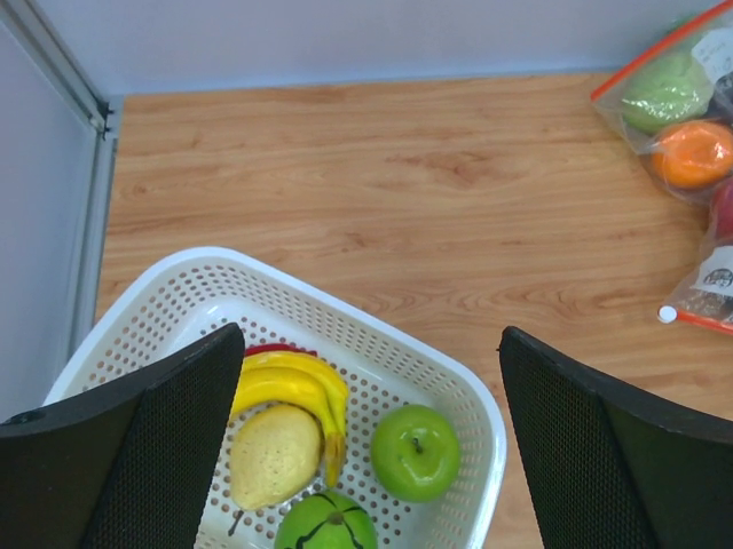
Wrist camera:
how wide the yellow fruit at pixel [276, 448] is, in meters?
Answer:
0.074
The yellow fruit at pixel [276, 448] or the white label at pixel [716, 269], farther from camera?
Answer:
white label
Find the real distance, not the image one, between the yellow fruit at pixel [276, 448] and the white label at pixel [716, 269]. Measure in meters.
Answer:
0.452
